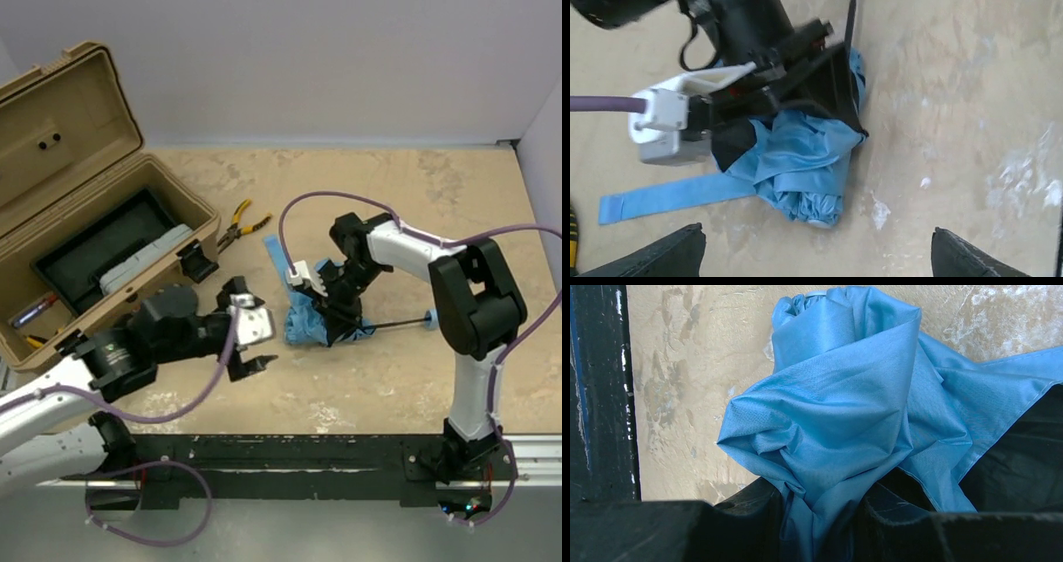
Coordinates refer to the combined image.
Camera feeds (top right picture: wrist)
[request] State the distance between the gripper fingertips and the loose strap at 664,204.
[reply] Approximately 30.3 centimetres
